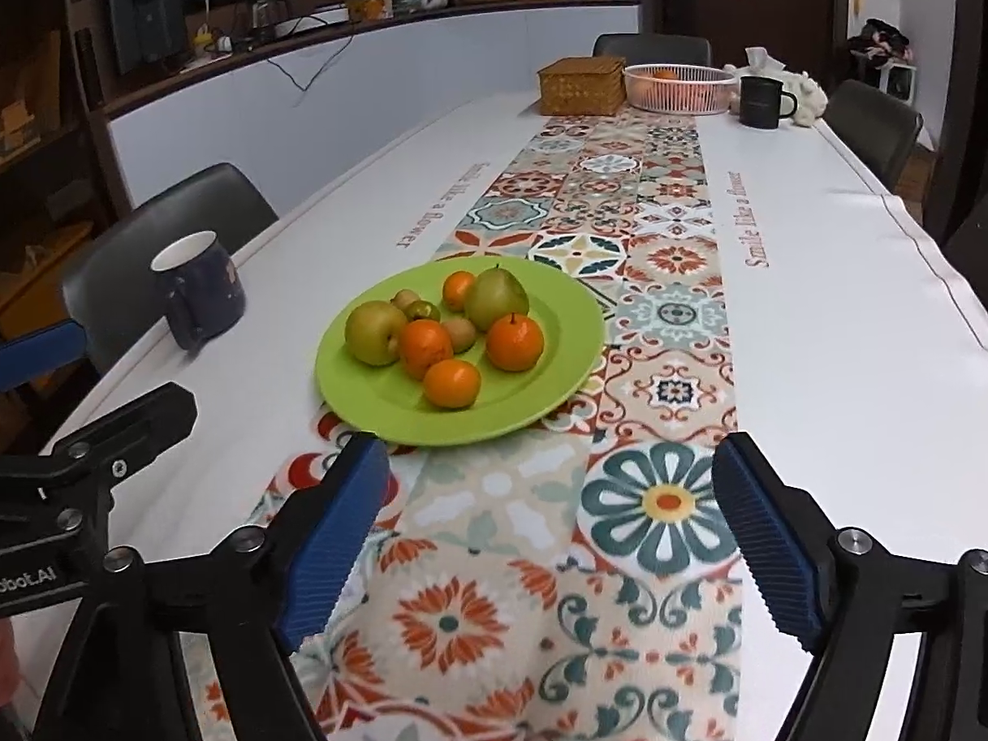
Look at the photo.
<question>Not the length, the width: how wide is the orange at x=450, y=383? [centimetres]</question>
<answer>That'd be about 3.7 centimetres.</answer>
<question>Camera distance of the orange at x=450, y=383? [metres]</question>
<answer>I'd estimate 0.312 metres.</answer>
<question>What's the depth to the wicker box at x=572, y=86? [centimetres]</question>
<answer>It's about 95.2 centimetres away.</answer>
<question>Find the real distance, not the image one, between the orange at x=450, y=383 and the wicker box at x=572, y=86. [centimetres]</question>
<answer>About 81.1 centimetres apart.</answer>
